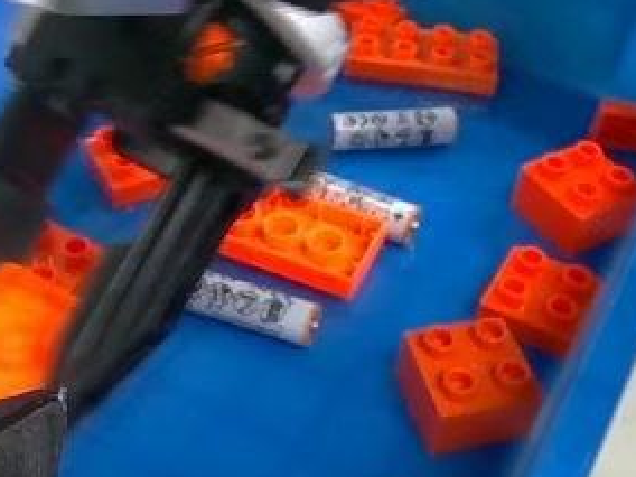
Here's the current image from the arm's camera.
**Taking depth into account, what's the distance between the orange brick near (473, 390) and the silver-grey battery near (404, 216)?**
7.7cm

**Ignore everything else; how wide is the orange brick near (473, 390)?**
3.3cm

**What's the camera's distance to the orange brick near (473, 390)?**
22.2cm

